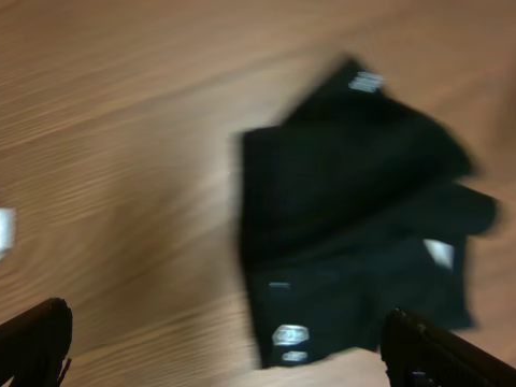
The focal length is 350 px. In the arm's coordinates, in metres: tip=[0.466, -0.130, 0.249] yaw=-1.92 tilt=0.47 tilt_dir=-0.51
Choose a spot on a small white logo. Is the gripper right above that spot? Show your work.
Small white logo: at (368, 82)
Spot straight below the gripper: (207, 230)
Error right in the picture ≈ 0.156 m
Error up in the picture ≈ 0.147 m
Picture right, in the arm's axes = (cos(yaw), sin(yaw)) = (cos(-1.92), sin(-1.92)) = (-0.342, -0.940)
Picture up, in the arm's axes = (-sin(yaw), cos(yaw)) = (0.940, -0.342)
Move = error right * picture right + error up * picture up = 0.156 * (-0.342, -0.940) + 0.147 * (0.940, -0.342) = (0.085, -0.197) m
Goal = tip + move = (0.466, -0.130) + (0.085, -0.197) = (0.551, -0.327) m
Distance to move = sqrt(0.085^2 + (-0.197)^2) = 0.215 m
Lined up (within 0.02 m)? 0.215 >= 0.02, so no
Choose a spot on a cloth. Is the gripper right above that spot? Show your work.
Cloth: at (360, 216)
Spot straight below the gripper: (207, 230)
Error right in the picture ≈ 0.132 m
Error up in the picture ≈ 0.016 m
Picture right, in the arm's axes = (cos(yaw), sin(yaw)) = (cos(-1.92), sin(-1.92)) = (-0.342, -0.940)
Picture up, in the arm's axes = (-sin(yaw), cos(yaw)) = (0.940, -0.342)
Move = error right * picture right + error up * picture up = 0.132 * (-0.342, -0.940) + 0.016 * (0.940, -0.342) = (-0.030, -0.130) m
Goal = tip + move = (0.466, -0.130) + (-0.030, -0.130) = (0.436, -0.260) m
Distance to move = sqrt((-0.030)^2 + (-0.130)^2) = 0.133 m
Lined up (within 0.02 m)? 0.133 >= 0.02, so no
